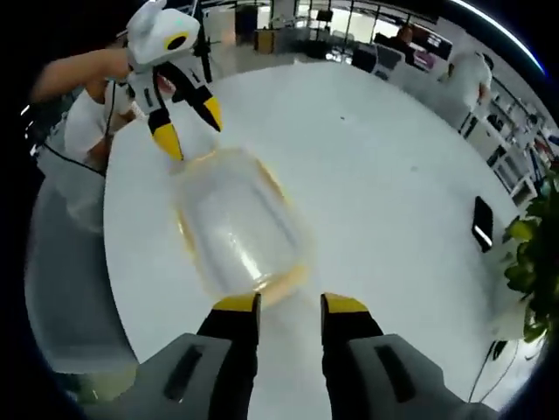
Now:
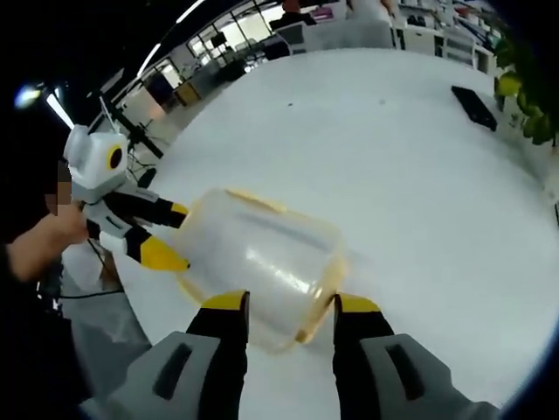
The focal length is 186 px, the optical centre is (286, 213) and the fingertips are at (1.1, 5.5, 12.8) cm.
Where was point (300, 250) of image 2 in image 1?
[274, 236]
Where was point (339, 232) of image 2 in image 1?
[314, 243]
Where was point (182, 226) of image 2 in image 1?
[198, 160]
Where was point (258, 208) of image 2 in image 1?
[269, 189]
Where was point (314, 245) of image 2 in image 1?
[287, 237]
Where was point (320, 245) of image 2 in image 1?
[292, 240]
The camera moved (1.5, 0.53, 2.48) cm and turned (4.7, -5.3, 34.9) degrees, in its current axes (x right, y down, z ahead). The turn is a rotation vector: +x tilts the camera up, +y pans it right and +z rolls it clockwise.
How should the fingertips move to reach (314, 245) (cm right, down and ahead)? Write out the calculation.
In image 1: (287, 237)
Lens distortion: small
With the camera's turn undone = (287, 237) rotated by (-4.7, 5.3, -34.9) degrees = (322, 242)
Shift in x = 322 − 314 = 8 px, too small to triangulate
Depth ≈ 18.5 cm
Right of the camera = (x − centre x) × depth ÷ focal length = (314 − 286) × 18.5 ÷ 186 = 2.8 cm
Down from the camera = (y − centre y) × depth ÷ focal length = (245 − 213) × 18.5 ÷ 186 = 3.2 cm
Offset = (right, down, depth) − fingertips = (2.8, 3.2, 18.5) − (1.1, 5.5, 12.8) = (1.7, -2.3, 5.7) cm
Between the fingers? no
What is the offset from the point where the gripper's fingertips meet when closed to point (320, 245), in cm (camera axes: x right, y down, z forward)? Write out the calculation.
In image 1: (292, 240)
Lens distortion: small
With the camera's turn undone = (292, 240) rotated by (-4.7, 5.3, -34.9) degrees = (328, 242)
Shift in x = 328 − 320 = 8 px, too small to triangulate
Depth ≈ 18.6 cm
Right of the camera = (x − centre x) × depth ÷ focal length = (320 − 286) × 18.6 ÷ 186 = 3.4 cm
Down from the camera = (y − centre y) × depth ÷ focal length = (245 − 213) × 18.6 ÷ 186 = 3.2 cm
Offset = (right, down, depth) − fingertips = (3.4, 3.2, 18.6) − (1.1, 5.5, 12.8) = (2.3, -2.3, 5.8) cm
Between the fingers? no
